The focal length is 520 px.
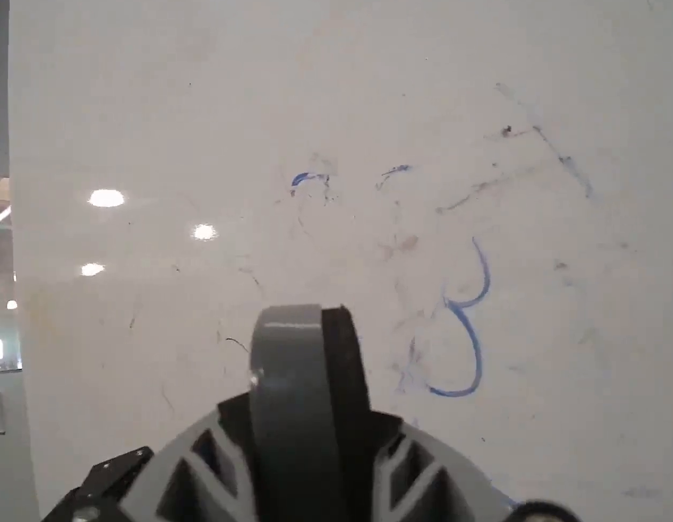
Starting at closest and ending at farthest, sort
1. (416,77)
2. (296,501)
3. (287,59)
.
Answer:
(296,501) < (416,77) < (287,59)

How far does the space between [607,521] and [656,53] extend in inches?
8.09

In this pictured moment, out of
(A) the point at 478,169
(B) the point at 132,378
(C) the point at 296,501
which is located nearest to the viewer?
(C) the point at 296,501

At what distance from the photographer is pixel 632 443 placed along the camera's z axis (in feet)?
0.704

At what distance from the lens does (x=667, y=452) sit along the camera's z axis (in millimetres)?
205

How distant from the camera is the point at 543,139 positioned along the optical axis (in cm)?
24.1

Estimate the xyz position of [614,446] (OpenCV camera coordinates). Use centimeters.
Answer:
(12.3, 8.1, 21.9)

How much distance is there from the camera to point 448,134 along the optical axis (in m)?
0.271

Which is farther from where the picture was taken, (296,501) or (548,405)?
(548,405)

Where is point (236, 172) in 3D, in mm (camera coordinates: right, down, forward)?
(-71, -65, 371)

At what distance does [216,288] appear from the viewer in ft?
1.257

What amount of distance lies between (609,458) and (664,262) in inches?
3.49

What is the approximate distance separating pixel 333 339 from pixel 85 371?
0.484m

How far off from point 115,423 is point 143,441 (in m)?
0.051

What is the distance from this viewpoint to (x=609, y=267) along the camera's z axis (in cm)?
22.3

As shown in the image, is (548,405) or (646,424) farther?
(548,405)

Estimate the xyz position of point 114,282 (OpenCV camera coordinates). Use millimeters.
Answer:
(-207, 19, 472)

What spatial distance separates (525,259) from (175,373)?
0.293 meters

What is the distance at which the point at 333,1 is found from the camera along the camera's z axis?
318mm

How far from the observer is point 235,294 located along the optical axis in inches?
14.56

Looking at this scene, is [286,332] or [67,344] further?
[67,344]

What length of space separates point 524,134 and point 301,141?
0.142 m

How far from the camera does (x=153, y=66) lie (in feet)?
1.431
